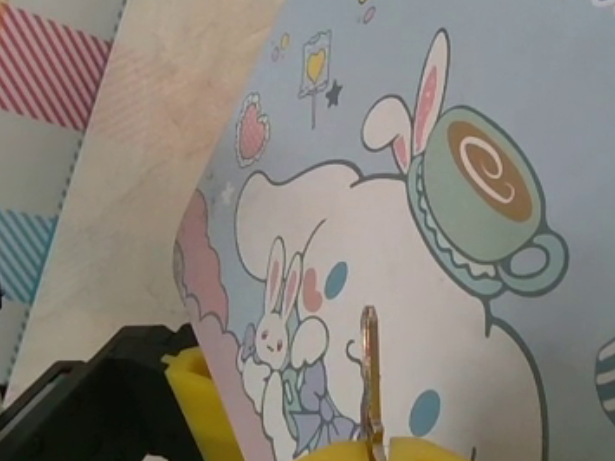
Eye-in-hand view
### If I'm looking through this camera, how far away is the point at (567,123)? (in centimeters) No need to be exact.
around 9 cm

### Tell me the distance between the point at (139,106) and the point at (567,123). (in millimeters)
around 431 mm

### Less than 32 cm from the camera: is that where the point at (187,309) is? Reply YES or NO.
YES

